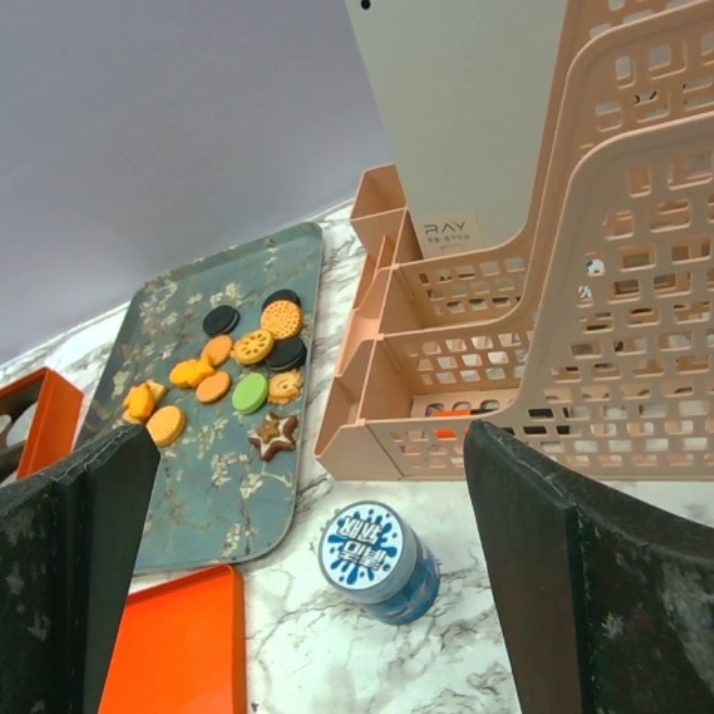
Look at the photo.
1. Tell me the sideways offset of the brown star-shaped cookie relative to the end effector.
Left: 43 mm.
2. What is the forward (approach-axis) distance from the jaw tips to the brown star-shaped cookie?
~220 mm.
